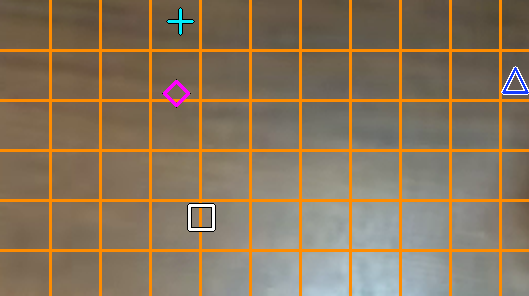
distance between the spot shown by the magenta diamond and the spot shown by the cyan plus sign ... 16 mm
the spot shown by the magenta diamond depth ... 144 mm
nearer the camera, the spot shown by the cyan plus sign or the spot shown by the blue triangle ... the spot shown by the cyan plus sign
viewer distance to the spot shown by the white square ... 157 mm
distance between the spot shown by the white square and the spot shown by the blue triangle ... 78 mm
